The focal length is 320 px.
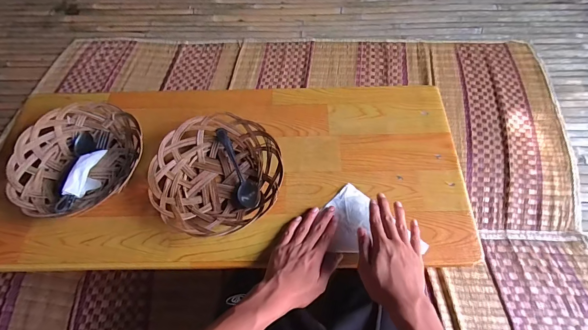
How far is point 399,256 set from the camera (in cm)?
46.0

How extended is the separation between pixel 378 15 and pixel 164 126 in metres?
1.010

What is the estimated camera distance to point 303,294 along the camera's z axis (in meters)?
0.476

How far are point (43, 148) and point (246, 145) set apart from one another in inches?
16.10

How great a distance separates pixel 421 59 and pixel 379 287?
957 millimetres

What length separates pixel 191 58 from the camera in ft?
3.963

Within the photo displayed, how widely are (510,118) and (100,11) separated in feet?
5.431

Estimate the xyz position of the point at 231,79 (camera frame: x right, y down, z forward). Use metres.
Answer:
(-0.227, -0.308, 1.152)

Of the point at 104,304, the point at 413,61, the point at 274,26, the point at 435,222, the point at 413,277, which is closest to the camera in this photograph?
the point at 413,277

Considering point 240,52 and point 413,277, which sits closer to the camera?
point 413,277

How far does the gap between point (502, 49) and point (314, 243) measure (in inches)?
43.17

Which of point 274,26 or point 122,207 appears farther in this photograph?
point 274,26

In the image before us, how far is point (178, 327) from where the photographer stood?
2.476 feet

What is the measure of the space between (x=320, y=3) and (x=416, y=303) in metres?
1.275

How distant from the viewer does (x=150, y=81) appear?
1.158 meters

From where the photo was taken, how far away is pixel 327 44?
122.2 centimetres

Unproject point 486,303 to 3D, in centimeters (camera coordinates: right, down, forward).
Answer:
(46.0, 33.1, 76.1)

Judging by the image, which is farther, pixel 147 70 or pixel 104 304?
pixel 147 70

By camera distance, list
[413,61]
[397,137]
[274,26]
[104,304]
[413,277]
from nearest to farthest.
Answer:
1. [413,277]
2. [397,137]
3. [104,304]
4. [413,61]
5. [274,26]

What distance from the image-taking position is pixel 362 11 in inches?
51.53

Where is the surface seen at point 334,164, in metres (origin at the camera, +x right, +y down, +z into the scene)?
(0.079, -0.001, 0.618)

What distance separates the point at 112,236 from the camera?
581 mm

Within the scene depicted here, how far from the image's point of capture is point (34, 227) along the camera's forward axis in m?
0.580
